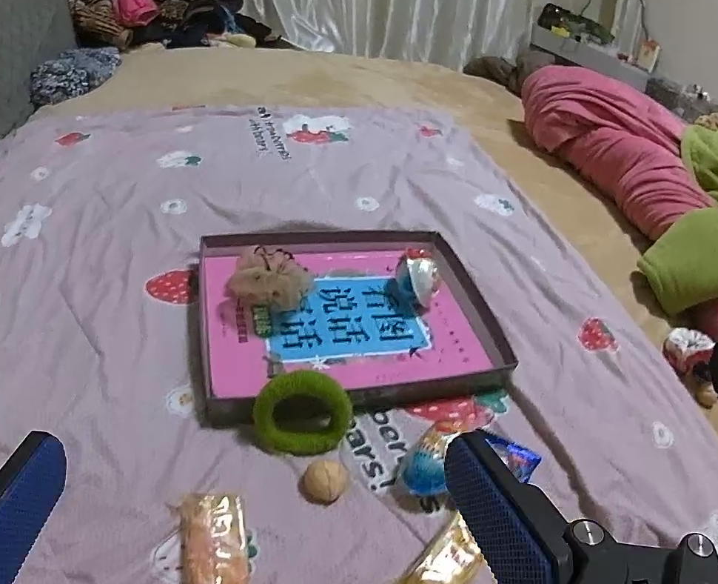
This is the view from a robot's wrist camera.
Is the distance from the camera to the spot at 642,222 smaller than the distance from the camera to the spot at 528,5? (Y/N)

Y

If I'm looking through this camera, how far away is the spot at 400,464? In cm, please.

36.3

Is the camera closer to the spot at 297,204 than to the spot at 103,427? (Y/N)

N

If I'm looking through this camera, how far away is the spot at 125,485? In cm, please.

28.9

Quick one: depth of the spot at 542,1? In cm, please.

260.9

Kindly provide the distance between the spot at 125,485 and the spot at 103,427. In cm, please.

5.8

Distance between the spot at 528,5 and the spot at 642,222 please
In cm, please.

268.7

